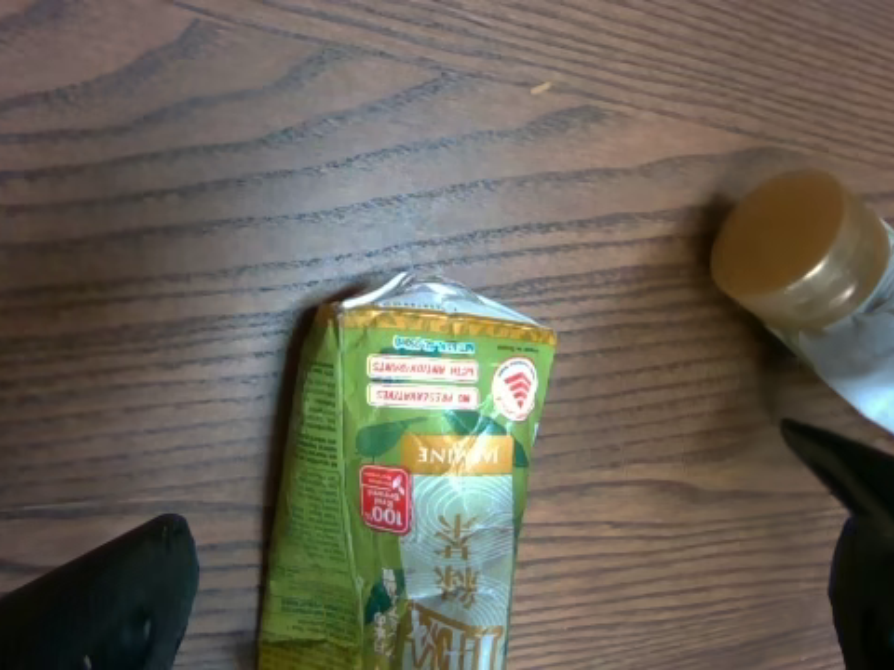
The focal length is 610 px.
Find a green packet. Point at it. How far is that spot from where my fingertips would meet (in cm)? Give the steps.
Where the fingertips would meet: pixel (498, 550), depth: about 9.5 cm
Green packet: pixel (423, 371), depth: about 13.1 cm
Ahead = object depth - fingertip depth = 13.1 - 9.5 = 3.6 cm
Right of the fingertips: about -1.6 cm
Down from the fingertips: about -2.6 cm
Distance = sqrt(ahead^2 + right^2 + down^2) = sqrt(3.6^2 + (-1.6)^2 + (-2.6)^2) = 4.7 cm
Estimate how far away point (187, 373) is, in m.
0.152
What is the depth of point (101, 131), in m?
0.142
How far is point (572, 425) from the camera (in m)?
0.200
